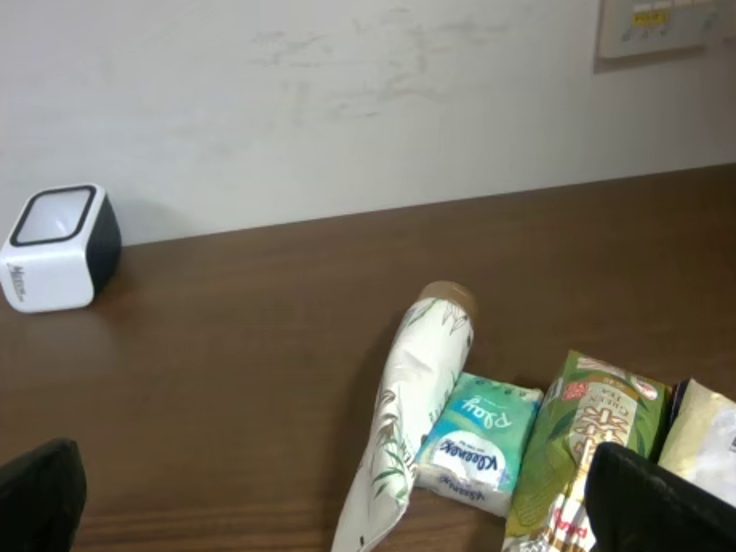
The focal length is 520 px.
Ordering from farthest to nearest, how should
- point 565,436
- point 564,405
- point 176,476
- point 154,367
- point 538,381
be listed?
point 154,367, point 538,381, point 176,476, point 564,405, point 565,436

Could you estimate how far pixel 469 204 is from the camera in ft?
2.05

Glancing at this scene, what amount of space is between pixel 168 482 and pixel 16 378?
200 mm

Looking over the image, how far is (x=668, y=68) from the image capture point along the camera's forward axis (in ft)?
1.93

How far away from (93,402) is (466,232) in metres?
0.39

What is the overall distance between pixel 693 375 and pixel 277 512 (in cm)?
27.9

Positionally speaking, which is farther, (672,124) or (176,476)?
(672,124)

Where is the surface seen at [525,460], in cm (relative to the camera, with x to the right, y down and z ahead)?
(7.7, 9.1, 26.0)

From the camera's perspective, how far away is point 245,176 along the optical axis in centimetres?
59.3

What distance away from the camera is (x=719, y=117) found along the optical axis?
624 mm

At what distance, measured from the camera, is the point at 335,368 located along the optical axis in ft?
1.26

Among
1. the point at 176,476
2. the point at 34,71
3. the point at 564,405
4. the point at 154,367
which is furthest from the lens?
the point at 34,71

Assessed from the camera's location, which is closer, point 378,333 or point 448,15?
point 378,333

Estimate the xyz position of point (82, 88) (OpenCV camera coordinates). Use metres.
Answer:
(-0.302, -0.198, 0.526)

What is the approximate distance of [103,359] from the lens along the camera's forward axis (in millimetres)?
419

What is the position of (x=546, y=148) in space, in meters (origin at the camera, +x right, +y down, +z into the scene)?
(0.206, -0.149, 0.618)

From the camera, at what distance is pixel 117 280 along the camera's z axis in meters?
0.54

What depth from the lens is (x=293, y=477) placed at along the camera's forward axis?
30.2 centimetres

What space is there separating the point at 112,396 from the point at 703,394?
37.3cm

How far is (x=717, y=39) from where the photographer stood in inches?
22.56

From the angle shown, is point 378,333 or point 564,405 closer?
point 564,405

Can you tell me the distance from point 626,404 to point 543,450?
0.05 m

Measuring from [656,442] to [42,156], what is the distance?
2.037 ft
